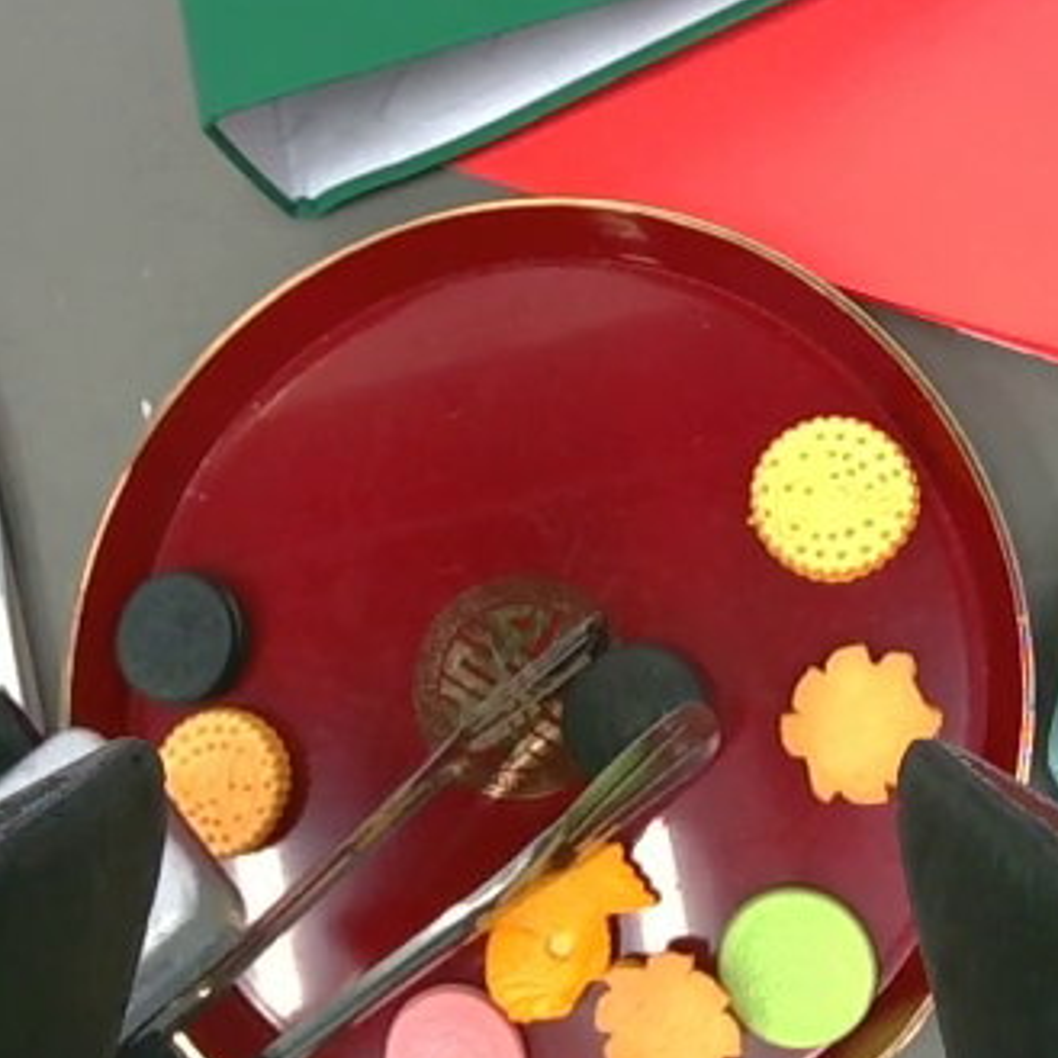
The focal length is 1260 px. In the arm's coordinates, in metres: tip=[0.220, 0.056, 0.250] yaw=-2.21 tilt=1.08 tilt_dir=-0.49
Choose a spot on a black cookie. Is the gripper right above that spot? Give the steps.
Black cookie: pixel (184, 625)
Where the gripper would land: (755, 804)
Error right in the image ≈ -0.184 m
Error up in the image ≈ 0.059 m
Image right, in the arm's axes = (cos(yaw), sin(yaw)) = (cos(-2.21), sin(-2.21)) = (-0.597, -0.803)
Image up, in the arm's axes = (-sin(yaw), cos(yaw)) = (0.803, -0.597)
Move = error right × image right + error up × image up = -0.184 × (-0.597, -0.803) + 0.059 × (0.803, -0.597) = (0.157, 0.113) m
Target = tip + move = (0.220, 0.056) + (0.157, 0.113) = (0.377, 0.169) m
Distance to move = √(0.157² + 0.113²) = 0.193 m
Lined up (within 0.02 m)? 0.193 ≥ 0.02, so no
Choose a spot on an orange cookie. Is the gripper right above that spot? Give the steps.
Orange cookie: pixel (857, 715)
Where the gripper would land: (755, 804)
Error right in the image ≈ 0.030 m
Error up in the image ≈ 0.025 m
Image right, in the arm's axes = (cos(yaw), sin(yaw)) = (cos(-2.21), sin(-2.21)) = (-0.597, -0.803)
Image up, in the arm's axes = (-sin(yaw), cos(yaw)) = (0.803, -0.597)
Move = error right × image right + error up × image up = 0.030 × (-0.597, -0.803) + 0.025 × (0.803, -0.597) = (0.002, -0.039) m
Target = tip + move = (0.220, 0.056) + (0.002, -0.039) = (0.222, 0.017) m
Distance to move = √(0.002² + (-0.039)²) = 0.039 m
Lined up (within 0.02 m)? 0.039 ≥ 0.02, so no
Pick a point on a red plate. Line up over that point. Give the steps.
Red plate: pixel (535, 390)
Where the gripper would land: (755, 804)
Error right in the image ≈ -0.067 m
Error up in the image ≈ 0.132 m
Image right, in the arm's axes = (cos(yaw), sin(yaw)) = (cos(-2.21), sin(-2.21)) = (-0.597, -0.803)
Image up, in the arm's axes = (-sin(yaw), cos(yaw)) = (0.803, -0.597)
Move = error right × image right + error up × image up = -0.067 × (-0.597, -0.803) + 0.132 × (0.803, -0.597) = (0.146, -0.025) m
Target = tip + move = (0.220, 0.056) + (0.146, -0.025) = (0.366, 0.031) m
Distance to move = √(0.146² + (-0.025)²) = 0.148 m
Lined up before the move (within 0.02 m)? 0.148 ≥ 0.02, so no
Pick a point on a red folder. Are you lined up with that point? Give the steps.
Red folder: pixel (963, 127)
Where the gripper would land: (755, 804)
Error right in the image ≈ 0.067 m
Error up in the image ≈ 0.191 m
Image right, in the arm's axes = (cos(yaw), sin(yaw)) = (cos(-2.21), sin(-2.21)) = (-0.597, -0.803)
Image up, in the arm's axes = (-sin(yaw), cos(yaw)) = (0.803, -0.597)
Move = error right × image right + error up × image up = 0.067 × (-0.597, -0.803) + 0.191 × (0.803, -0.597) = (0.113, -0.168) m
Target = tip + move = (0.220, 0.056) + (0.113, -0.168) = (0.333, -0.112) m
Distance to move = √(0.113² + (-0.168)²) = 0.202 m
Lined up (within 0.02 m)? 0.202 ≥ 0.02, so no
